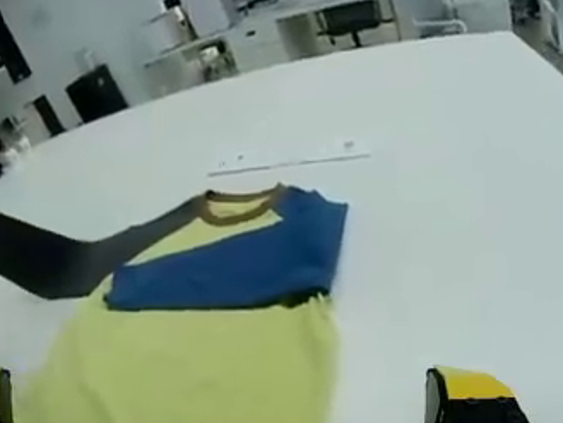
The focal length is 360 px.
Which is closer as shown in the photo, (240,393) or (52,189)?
(240,393)

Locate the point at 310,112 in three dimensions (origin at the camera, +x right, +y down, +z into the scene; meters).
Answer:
(0.064, -0.204, 0.730)

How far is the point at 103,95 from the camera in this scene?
2575mm

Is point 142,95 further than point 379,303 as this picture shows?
Yes

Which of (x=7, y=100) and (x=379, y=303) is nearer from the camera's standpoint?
(x=379, y=303)

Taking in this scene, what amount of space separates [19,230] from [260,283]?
1.208ft

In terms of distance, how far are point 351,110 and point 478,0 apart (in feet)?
6.178

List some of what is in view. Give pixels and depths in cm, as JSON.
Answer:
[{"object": "yellow cotton T-shirt", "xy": [187, 387], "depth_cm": 31.1}, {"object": "white round table", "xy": [497, 197], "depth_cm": 38.7}, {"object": "dark grey long sleeve", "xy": [41, 256], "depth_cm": 46.4}]

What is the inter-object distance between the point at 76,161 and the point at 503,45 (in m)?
1.314

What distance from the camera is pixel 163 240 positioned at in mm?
522

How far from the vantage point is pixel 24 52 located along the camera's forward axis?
263.4 centimetres

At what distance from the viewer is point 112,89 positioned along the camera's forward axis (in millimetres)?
2654

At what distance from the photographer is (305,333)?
1.078 feet

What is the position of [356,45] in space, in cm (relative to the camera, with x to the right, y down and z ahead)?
(73.9, -150.4, 304.1)

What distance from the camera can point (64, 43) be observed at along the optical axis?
100.50 inches

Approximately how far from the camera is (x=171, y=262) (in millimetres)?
468

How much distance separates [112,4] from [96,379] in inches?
130.66

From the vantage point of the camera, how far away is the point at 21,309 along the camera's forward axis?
48.6 cm
